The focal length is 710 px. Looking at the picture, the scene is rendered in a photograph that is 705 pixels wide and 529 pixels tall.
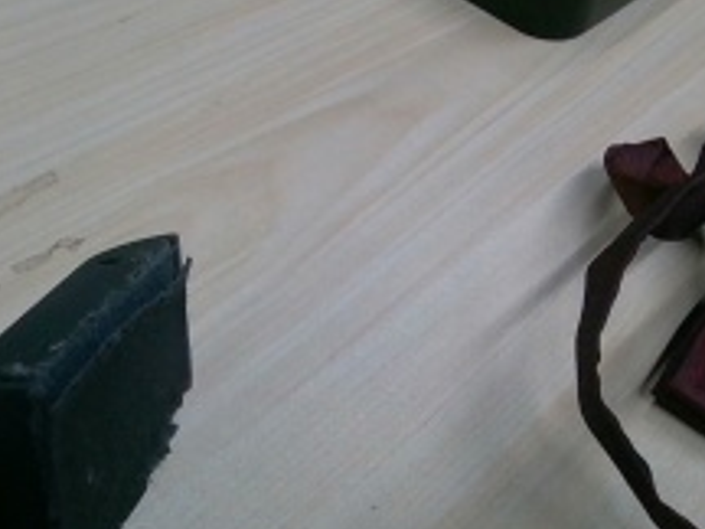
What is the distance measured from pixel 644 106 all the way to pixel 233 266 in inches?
6.01

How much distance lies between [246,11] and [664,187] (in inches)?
6.48

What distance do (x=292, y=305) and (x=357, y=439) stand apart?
0.040m

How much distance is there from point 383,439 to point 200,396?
4.4 centimetres

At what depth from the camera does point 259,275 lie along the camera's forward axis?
0.193 m

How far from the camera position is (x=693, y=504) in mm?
158

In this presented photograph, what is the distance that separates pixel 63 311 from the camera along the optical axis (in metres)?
0.077

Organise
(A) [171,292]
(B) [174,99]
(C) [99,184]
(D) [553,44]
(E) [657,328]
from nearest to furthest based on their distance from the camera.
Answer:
(A) [171,292], (E) [657,328], (C) [99,184], (B) [174,99], (D) [553,44]

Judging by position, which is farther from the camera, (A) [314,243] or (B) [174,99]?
(B) [174,99]

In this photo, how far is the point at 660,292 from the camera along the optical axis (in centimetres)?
19.2

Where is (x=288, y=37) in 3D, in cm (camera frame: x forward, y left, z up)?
(25.6, 2.3, 8.3)

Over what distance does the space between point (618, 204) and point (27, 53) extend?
20.2cm

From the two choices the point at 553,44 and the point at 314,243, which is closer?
the point at 314,243

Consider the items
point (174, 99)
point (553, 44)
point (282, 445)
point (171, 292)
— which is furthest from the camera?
point (553, 44)

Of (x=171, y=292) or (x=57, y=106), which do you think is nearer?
(x=171, y=292)

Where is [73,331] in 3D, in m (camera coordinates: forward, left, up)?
(0.073, 0.027, -0.007)

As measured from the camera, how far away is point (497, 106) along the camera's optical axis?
0.237 metres

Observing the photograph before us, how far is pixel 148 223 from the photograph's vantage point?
20.3 cm

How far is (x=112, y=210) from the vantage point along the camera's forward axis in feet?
0.674

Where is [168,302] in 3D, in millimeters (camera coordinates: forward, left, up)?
(88, 22, -4)

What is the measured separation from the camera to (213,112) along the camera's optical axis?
0.231m

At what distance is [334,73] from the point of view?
245 millimetres

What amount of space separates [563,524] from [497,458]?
2.0 cm
